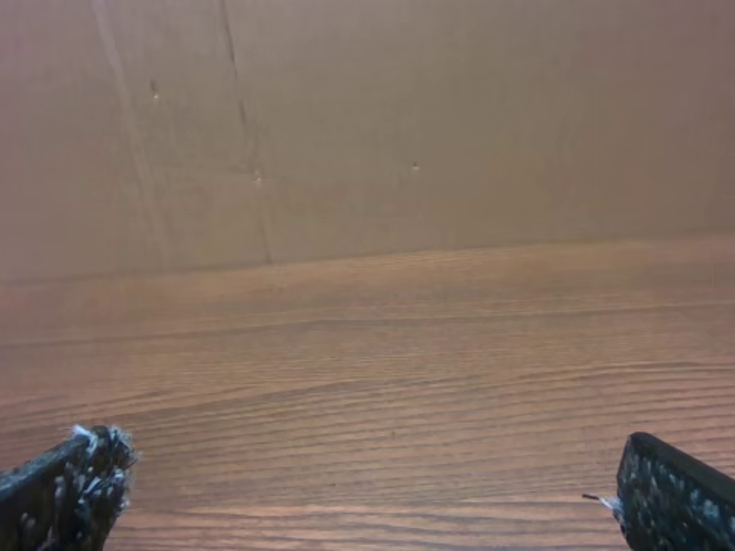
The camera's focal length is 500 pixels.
[request] By what amount is point (455, 242) deeper than point (109, 351)? Use mm.
[reply] 126
[request] how much behind point (86, 384) is point (432, 120)
Use mm.
[reply] 116
[request] How far is point (519, 185) from where the picture was taken? Use mm.
[reply] 588
[request] From the camera, how far is point (42, 515)? Use mm.
[reply] 71
[request] Tell me the distance from the camera to point (147, 297). Use mm.
[reply] 599
[request] Next, the distance between point (109, 351) and point (86, 384). Use mm.
[reply] 56
